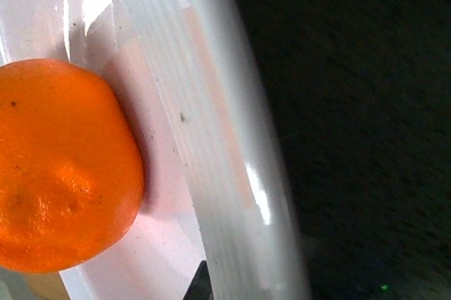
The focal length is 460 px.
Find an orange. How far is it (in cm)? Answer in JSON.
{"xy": [47, 153], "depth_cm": 13.3}
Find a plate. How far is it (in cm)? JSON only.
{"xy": [151, 2], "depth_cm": 6.2}
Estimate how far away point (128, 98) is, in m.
0.152
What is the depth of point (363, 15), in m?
0.104
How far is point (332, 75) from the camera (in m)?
0.116
